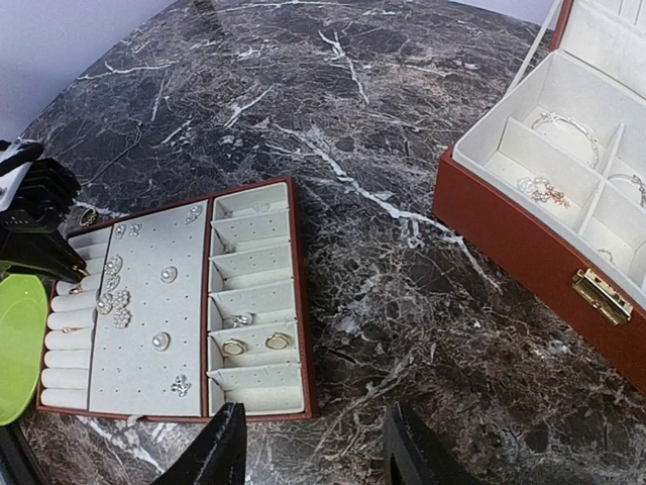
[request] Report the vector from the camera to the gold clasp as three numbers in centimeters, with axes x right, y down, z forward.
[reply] [14.1, 2.7, 12.7]
